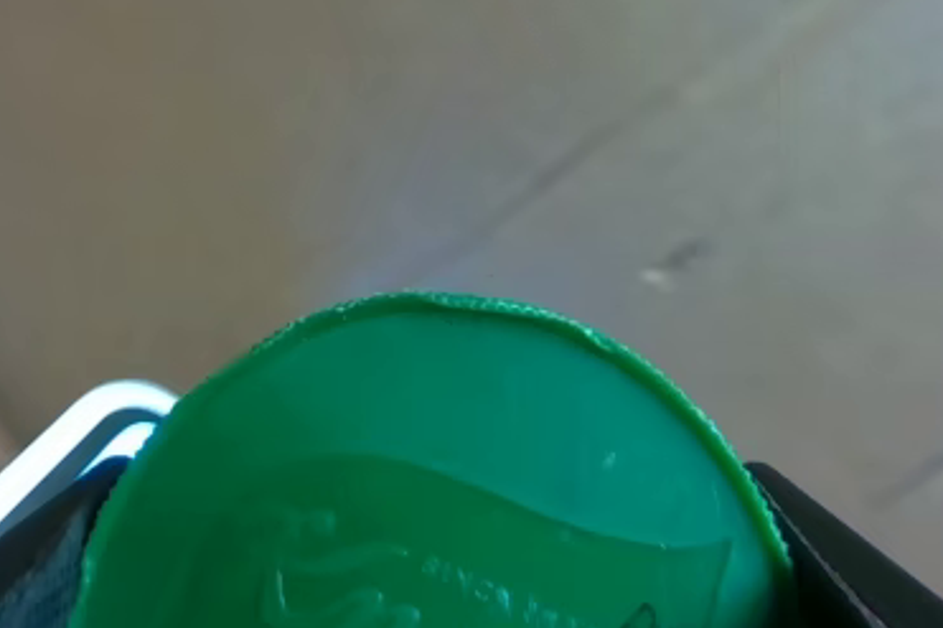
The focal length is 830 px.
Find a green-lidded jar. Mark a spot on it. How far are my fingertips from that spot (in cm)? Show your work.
Where the fingertips would meet: at (443, 505), depth ≈ 9.5 cm
Green-lidded jar: at (438, 489), depth ≈ 7.3 cm
Ahead = object depth - fingertip depth = 7.3 - 9.5 = -2.2 cm
Right of the fingertips ≈ 0.0 cm
Down from the fingertips ≈ -0.9 cm
Distance = sqrt(ahead^2 + right^2 + down^2) = sqrt((-2.2)^2 + 0.0^2 + (-0.9)^2) = 2.4 cm
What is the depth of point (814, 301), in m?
0.245
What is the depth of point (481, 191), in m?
0.263
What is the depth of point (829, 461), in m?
0.247
